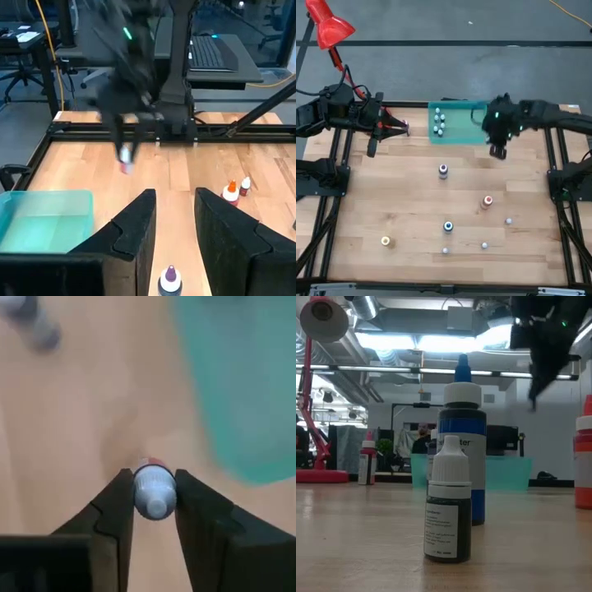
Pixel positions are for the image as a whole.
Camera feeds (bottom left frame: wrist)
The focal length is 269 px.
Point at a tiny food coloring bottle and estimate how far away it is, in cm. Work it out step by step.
Pixel: (151, 493)
Endpoints: (135, 489), (175, 489)
Span in the image = 175 − 135 = 40 px
Physical span ≈ 1.4 cm
Depth = focal length × physical span ÷ span in the image = 269 × 1.4 ÷ 40 = 9.4 cm
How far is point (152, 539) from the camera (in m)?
0.273
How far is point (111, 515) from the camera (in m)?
0.070
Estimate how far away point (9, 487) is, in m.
0.279
